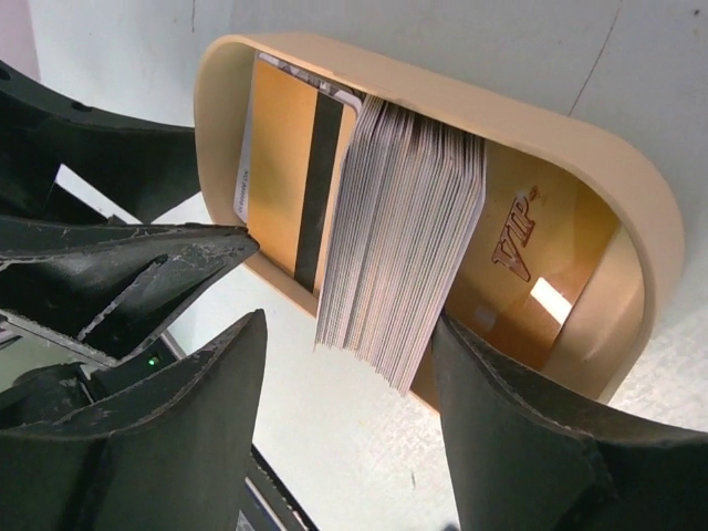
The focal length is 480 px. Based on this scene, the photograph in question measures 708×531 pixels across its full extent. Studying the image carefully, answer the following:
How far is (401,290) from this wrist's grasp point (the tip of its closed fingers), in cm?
2.1

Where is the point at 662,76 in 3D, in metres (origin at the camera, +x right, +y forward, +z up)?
(0.081, 0.125, 0.050)

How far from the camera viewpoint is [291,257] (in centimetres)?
20.8

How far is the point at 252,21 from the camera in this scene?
22.4 cm

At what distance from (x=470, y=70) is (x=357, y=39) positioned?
5.2 cm

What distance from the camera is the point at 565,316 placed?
12.9 cm

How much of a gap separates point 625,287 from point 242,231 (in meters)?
0.134

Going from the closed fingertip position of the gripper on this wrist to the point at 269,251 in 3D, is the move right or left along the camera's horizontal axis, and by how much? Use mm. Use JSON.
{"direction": "left", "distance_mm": 37}

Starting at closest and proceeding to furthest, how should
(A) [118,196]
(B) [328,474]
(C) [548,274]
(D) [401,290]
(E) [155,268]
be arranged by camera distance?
1. (C) [548,274]
2. (D) [401,290]
3. (E) [155,268]
4. (A) [118,196]
5. (B) [328,474]

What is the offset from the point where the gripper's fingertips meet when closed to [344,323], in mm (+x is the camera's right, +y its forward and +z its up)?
(-1, 25, -4)

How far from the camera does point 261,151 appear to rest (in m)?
0.197

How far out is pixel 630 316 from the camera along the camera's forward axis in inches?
4.65

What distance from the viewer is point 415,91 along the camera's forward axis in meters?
0.132

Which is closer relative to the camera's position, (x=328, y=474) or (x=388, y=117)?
(x=388, y=117)

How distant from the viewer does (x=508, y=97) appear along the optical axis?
145mm

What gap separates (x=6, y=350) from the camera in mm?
668

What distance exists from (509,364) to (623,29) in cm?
9.7

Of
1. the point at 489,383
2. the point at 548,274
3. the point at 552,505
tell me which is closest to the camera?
the point at 552,505

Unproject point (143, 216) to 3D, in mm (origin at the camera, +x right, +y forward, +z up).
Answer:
(-114, 256, 27)

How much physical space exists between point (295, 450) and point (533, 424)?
333 millimetres

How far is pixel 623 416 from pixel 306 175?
0.450 feet

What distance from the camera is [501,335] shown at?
144mm

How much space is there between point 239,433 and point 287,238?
10.8 cm

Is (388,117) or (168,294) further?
(168,294)

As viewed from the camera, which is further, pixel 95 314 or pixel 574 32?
pixel 95 314

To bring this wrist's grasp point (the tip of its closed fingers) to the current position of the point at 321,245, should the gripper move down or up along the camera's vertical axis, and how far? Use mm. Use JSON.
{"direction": "up", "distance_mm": 25}

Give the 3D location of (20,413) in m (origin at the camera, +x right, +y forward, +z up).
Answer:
(-0.283, 0.399, -0.125)
